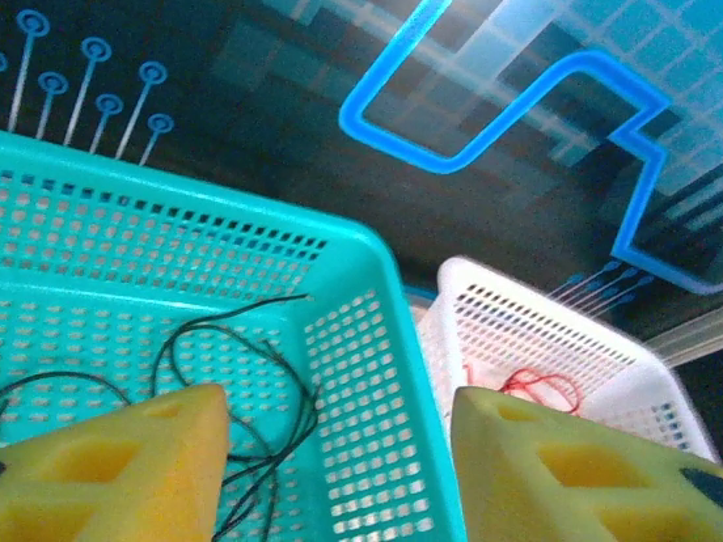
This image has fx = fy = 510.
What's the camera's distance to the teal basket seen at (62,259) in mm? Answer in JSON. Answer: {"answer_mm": 334}
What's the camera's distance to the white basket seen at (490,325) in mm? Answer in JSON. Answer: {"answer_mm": 507}
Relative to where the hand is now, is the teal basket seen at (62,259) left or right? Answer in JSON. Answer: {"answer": "left"}
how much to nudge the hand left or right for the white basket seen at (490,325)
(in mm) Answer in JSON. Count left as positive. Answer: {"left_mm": -151}
